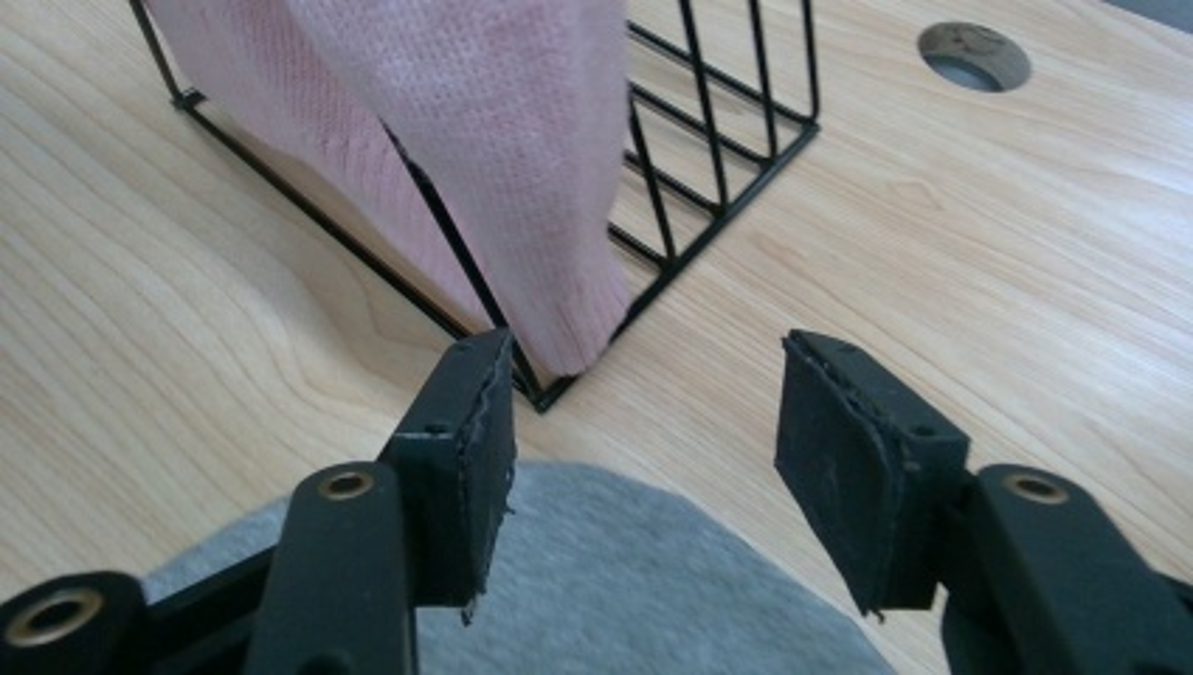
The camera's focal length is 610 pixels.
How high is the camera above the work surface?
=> Approx. 16.4 cm.
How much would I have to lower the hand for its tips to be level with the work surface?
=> Approx. 6.4 cm.
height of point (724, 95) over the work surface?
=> Approx. 0.0 cm.
